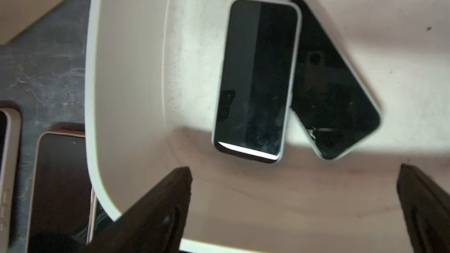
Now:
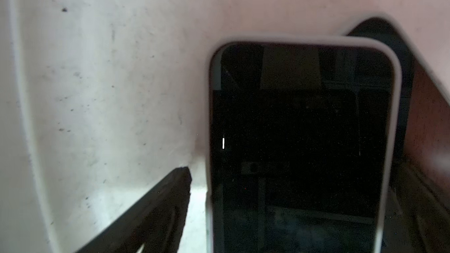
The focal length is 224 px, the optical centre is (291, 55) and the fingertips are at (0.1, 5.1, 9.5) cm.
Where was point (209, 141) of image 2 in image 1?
[227, 41]
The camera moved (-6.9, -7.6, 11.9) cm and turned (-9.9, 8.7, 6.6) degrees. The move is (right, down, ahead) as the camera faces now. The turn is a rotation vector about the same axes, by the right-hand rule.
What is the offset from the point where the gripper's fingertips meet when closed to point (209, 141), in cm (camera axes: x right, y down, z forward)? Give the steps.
Match in image 1: (227, 41)
Lens distortion: small
Corrected for the turn = (227, 41) rotated by (9.9, -8.7, -6.6) degrees = (182, 10)
Parallax in y = 10 - 141 = -131 px
Pixels from centre = 10 - 55 = -45 px
Depth = (focal length * move down - pixels from centre * move ahead) / parallax = (224 * (-7.6) - (-45) * 11.9) / (-131) = (-1702.4 - (-535.5)) / (-131) = -1166.9 / (-131) = 8.9 cm
Right of the camera ~ -3.3 cm
Down from the camera ~ 3.2 cm
From the fingertips = (right, down, depth) - fingertips = (-3.3, 3.2, 8.9) - (0.1, 5.1, 9.5) = (-3.4, -1.9, -0.6) cm
Between the fingers? no
